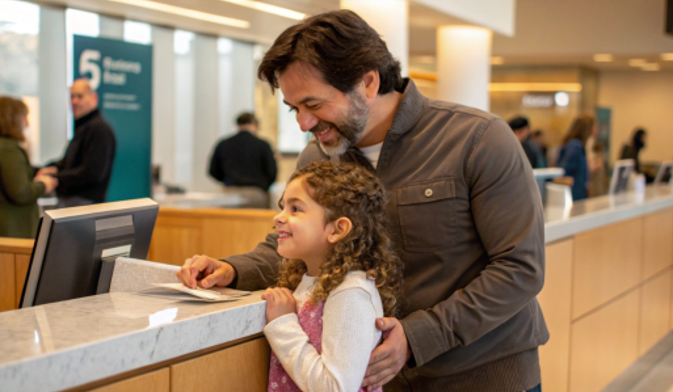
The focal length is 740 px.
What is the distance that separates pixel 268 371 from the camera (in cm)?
147

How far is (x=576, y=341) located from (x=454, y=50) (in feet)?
14.1

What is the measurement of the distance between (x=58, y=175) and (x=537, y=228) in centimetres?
405

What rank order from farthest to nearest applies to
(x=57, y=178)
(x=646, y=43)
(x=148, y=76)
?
1. (x=646, y=43)
2. (x=148, y=76)
3. (x=57, y=178)

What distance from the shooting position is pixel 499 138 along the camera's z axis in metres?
1.55

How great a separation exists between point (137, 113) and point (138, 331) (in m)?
5.63

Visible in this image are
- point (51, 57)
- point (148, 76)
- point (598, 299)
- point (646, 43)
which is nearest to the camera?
point (598, 299)

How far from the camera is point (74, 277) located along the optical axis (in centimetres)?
156

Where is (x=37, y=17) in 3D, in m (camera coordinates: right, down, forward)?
(-3.50, -2.09, 8.74)

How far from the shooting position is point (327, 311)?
1347mm

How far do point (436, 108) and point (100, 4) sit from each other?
790cm

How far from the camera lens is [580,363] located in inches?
141

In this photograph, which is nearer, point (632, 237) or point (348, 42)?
point (348, 42)

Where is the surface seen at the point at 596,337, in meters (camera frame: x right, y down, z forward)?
(1.33, 0.73, 3.80)

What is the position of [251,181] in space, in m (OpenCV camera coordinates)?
(-0.82, -0.14, 7.19)

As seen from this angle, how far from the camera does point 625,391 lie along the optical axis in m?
4.75

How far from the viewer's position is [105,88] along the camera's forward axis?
6.15 meters

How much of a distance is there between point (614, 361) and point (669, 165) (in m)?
6.29

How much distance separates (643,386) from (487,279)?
3928 millimetres

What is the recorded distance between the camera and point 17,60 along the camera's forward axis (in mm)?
8595

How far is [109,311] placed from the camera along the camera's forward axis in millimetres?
1293

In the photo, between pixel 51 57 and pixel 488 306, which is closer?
pixel 488 306

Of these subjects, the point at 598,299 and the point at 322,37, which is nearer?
the point at 322,37
